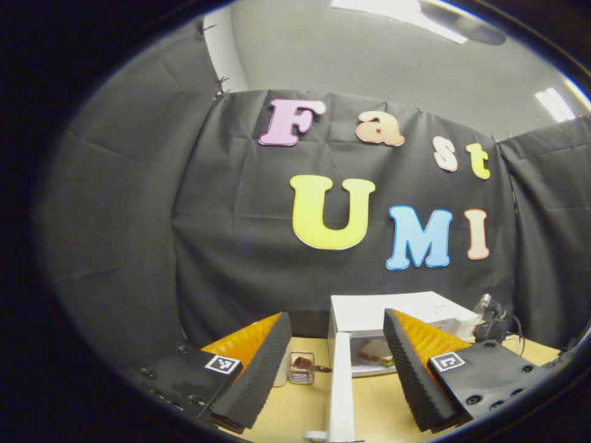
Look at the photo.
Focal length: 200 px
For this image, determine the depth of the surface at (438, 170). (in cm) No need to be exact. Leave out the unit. 78
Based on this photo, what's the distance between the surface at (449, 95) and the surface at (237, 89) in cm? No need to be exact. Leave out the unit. 254
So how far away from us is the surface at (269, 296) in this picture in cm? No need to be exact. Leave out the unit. 72
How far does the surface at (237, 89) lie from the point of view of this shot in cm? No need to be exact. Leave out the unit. 179
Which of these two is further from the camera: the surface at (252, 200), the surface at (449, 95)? surface at (449, 95)
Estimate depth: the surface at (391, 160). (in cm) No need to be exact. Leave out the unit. 80
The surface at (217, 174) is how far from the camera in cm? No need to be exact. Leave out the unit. 77
